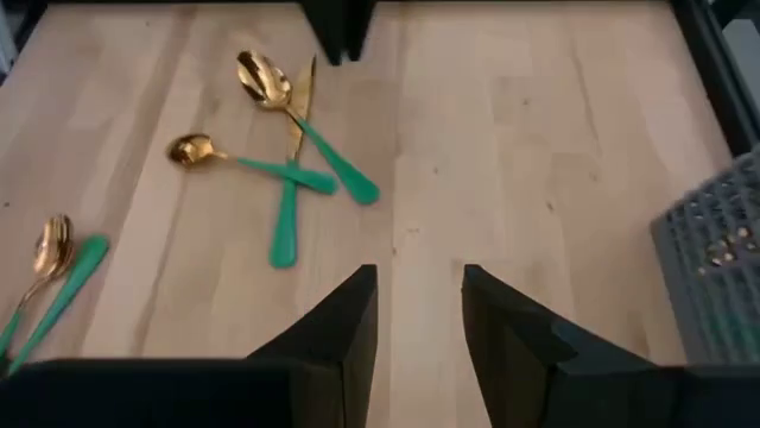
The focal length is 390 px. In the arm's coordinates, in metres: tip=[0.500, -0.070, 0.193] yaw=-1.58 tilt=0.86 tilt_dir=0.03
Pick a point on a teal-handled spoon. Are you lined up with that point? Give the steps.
Teal-handled spoon: pixel (263, 77)
Going straight down, the gripper lands at: (409, 368)
Offset right in the picture ≈ -0.134 m
Offset up in the picture ≈ 0.260 m
Picture right, in the arm's axes = (cos(yaw), sin(yaw)) = (cos(-1.58), sin(-1.58)) = (-0.009, -1.000)
Picture up, in the arm's axes = (-sin(yaw), cos(yaw)) = (1.000, -0.009)
Move = offset right · picture right + offset up · picture up = -0.134 · (-0.009, -1.000) + 0.260 · (1.000, -0.009) = (0.261, 0.132) m
Goal = tip + move = (0.500, -0.070) + (0.261, 0.132) = (0.761, 0.062) m
Length of the move = √(0.261² + 0.132²) = 0.292 m
Lined up (within 0.02 m)? 0.292 ≥ 0.02, so no
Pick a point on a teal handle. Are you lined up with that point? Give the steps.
Teal handle: pixel (93, 250)
Going straight down, the gripper lands at: (409, 368)
Offset right in the picture ≈ -0.265 m
Offset up in the picture ≈ 0.092 m
Picture right, in the arm's axes = (cos(yaw), sin(yaw)) = (cos(-1.58), sin(-1.58)) = (-0.009, -1.000)
Picture up, in the arm's axes = (-sin(yaw), cos(yaw)) = (1.000, -0.009)
Move = offset right · picture right + offset up · picture up = -0.265 · (-0.009, -1.000) + 0.092 · (1.000, -0.009) = (0.094, 0.264) m
Goal = tip + move = (0.500, -0.070) + (0.094, 0.264) = (0.594, 0.194) m
Length of the move = √(0.094² + 0.264²) = 0.280 m
Lined up (within 0.02 m)? 0.280 ≥ 0.02, so no
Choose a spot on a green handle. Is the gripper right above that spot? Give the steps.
Green handle: pixel (362, 189)
Going straight down, the gripper lands at: (409, 368)
Offset right in the picture ≈ -0.036 m
Offset up in the picture ≈ 0.147 m
Picture right, in the arm's axes = (cos(yaw), sin(yaw)) = (cos(-1.58), sin(-1.58)) = (-0.009, -1.000)
Picture up, in the arm's axes = (-sin(yaw), cos(yaw)) = (1.000, -0.009)
Move = offset right · picture right + offset up · picture up = -0.036 · (-0.009, -1.000) + 0.147 · (1.000, -0.009) = (0.147, 0.035) m
Goal = tip + move = (0.500, -0.070) + (0.147, 0.035) = (0.647, -0.035) m
Length of the move = √(0.147² + 0.035²) = 0.151 m
Lined up (within 0.02 m)? 0.151 ≥ 0.02, so no
